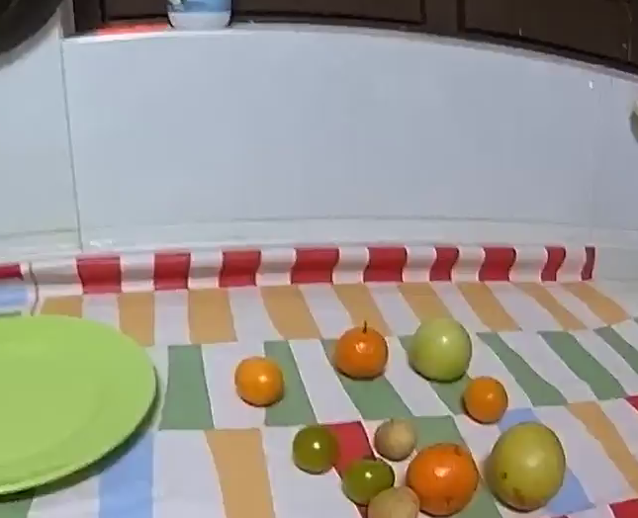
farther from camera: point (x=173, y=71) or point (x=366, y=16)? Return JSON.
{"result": "point (x=366, y=16)"}

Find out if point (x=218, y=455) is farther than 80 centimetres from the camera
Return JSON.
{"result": false}

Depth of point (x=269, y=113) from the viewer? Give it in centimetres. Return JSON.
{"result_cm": 56.3}

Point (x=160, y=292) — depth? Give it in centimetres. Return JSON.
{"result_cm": 57.0}

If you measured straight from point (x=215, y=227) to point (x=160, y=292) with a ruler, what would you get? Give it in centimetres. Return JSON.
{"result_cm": 8.3}

